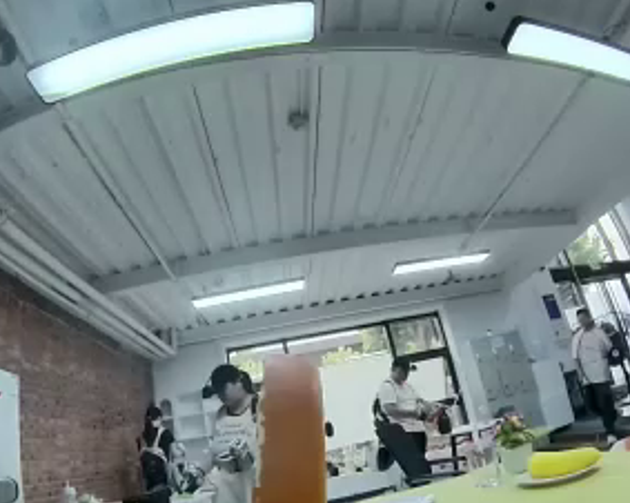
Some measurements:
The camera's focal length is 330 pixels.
Let me know the depth of the spot at pixel (243, 323). Answer: I'd say 4.9 meters.
Okay, the spot at pixel (163, 156) versus the spot at pixel (522, 466): which one's closer to the camera? Answer: The spot at pixel (522, 466).
How far away from the viewer does the spot at pixel (150, 163) sit? Answer: 2.3 meters or so.
How far back from the lens is the spot at pixel (79, 234)? Answer: 2.6 meters from the camera.
Guess how far the spot at pixel (54, 415) is from the lens. Answer: It's 2.1 meters away.
What's the z-distance of the spot at pixel (56, 228) from the camera? Answer: The depth is 2.5 meters.
